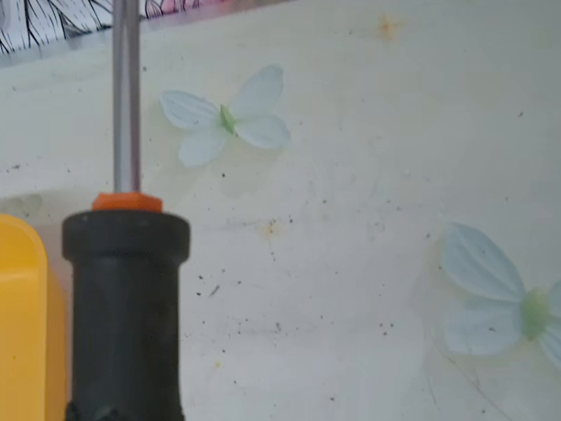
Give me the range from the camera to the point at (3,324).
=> Approx. 0.299 metres.
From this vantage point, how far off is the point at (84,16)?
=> Approx. 0.470 metres.
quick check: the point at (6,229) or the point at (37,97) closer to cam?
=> The point at (6,229).
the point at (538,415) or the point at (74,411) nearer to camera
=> The point at (74,411).
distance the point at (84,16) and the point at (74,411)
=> Approx. 0.487 metres.
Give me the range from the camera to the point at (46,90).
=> Approx. 0.417 metres.
